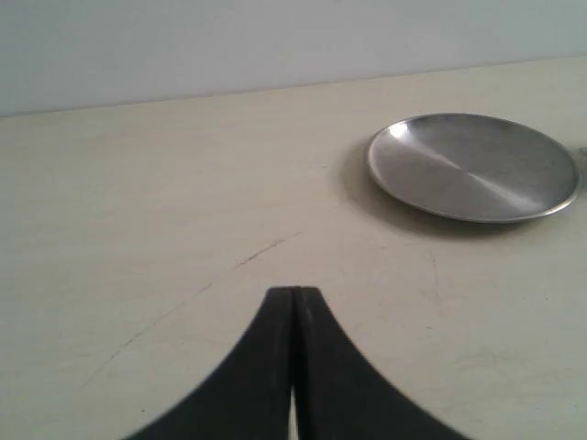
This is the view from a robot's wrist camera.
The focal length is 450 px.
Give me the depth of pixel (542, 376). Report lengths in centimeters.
28.1 centimeters.
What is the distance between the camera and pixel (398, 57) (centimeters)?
67.6 centimeters.
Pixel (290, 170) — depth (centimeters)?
49.3 centimeters.
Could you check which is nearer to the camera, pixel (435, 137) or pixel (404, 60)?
Pixel (435, 137).
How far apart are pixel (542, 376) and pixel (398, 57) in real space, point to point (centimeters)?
50.9 centimeters.
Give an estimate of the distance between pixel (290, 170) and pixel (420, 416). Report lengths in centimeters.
43.3 centimeters.
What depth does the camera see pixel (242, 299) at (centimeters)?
34.9 centimeters.
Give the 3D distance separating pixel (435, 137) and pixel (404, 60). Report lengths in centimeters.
21.5 centimeters.
